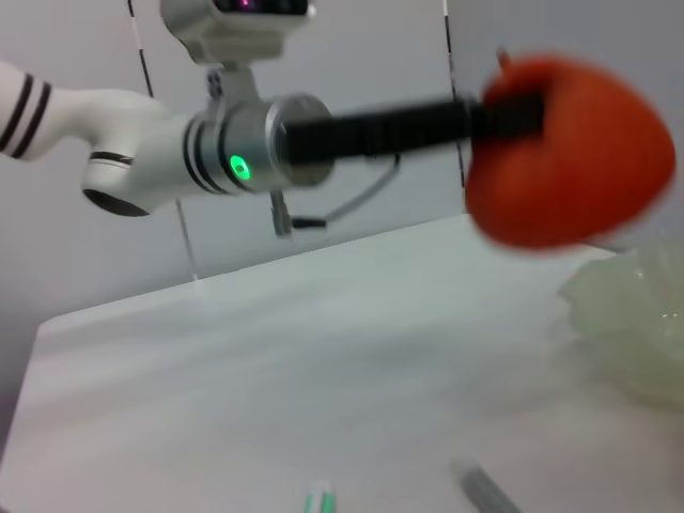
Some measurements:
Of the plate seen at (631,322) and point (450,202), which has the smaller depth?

plate seen at (631,322)

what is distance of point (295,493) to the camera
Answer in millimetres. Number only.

383

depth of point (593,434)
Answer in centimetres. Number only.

39.4

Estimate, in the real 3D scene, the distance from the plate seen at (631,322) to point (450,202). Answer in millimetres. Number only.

492

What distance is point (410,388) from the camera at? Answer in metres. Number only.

0.482

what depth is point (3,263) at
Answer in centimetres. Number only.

78.2

